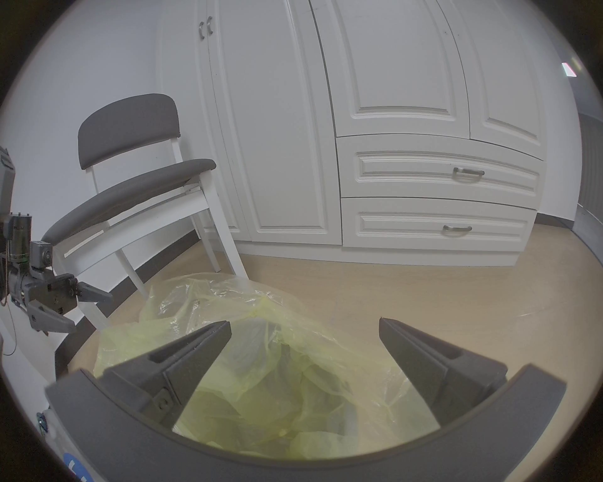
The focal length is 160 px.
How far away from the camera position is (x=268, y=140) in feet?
1.555

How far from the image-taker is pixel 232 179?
591mm

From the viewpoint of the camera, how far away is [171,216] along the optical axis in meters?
0.244

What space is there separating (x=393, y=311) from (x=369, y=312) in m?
0.072

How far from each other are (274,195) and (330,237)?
0.836 ft

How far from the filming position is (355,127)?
381 millimetres

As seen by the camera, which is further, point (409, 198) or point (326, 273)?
point (326, 273)

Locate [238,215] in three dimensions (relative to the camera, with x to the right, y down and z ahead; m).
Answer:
(-0.272, -0.110, 0.675)

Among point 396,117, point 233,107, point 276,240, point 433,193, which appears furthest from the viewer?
point 276,240

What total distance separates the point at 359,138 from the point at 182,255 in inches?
44.20

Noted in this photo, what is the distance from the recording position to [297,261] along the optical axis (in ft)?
2.263

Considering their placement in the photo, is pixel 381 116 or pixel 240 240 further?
pixel 240 240

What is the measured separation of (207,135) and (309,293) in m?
0.714

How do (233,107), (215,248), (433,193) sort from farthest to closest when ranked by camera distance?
(215,248)
(233,107)
(433,193)

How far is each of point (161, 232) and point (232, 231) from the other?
522 mm

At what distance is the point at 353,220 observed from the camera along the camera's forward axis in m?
0.524

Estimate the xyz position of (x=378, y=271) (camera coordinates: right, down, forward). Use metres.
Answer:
(0.280, 0.112, 0.554)

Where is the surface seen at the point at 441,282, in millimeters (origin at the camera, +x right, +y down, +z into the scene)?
(478, 142, 439)

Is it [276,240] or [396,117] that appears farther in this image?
[276,240]

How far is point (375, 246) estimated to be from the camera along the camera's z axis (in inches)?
21.37

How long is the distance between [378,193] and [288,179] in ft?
0.959

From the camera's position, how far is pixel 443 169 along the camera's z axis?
0.346 meters

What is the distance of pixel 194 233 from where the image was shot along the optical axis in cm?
102.6
